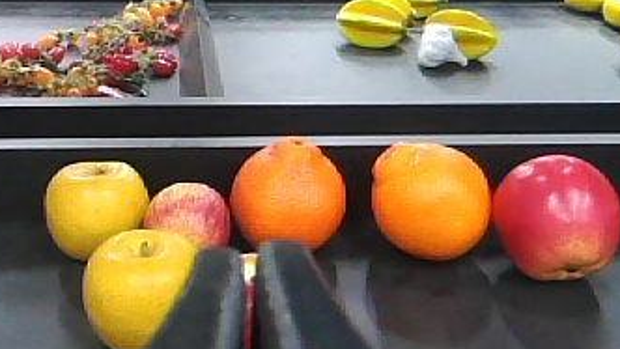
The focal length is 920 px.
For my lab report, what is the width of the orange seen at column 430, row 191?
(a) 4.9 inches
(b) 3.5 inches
b
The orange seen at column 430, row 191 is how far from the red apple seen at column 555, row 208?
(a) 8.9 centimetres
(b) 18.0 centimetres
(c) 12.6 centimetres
a
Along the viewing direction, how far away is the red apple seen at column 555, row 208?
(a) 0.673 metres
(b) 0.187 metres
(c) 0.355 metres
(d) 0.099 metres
a
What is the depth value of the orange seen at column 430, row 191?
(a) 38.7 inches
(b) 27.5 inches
b
